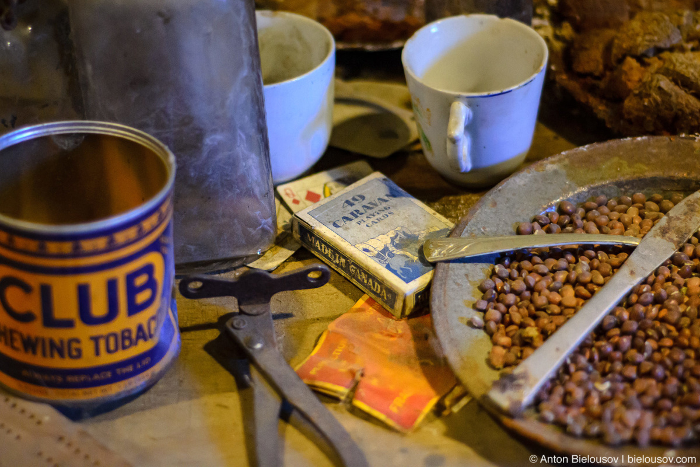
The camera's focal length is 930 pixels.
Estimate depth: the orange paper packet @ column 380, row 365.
Approximately 18.9 in
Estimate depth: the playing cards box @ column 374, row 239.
Approximately 20.6 in
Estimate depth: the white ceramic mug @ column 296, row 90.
Approximately 21.6 in
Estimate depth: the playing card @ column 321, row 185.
Approximately 23.4 in
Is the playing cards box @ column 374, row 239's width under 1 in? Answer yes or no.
No
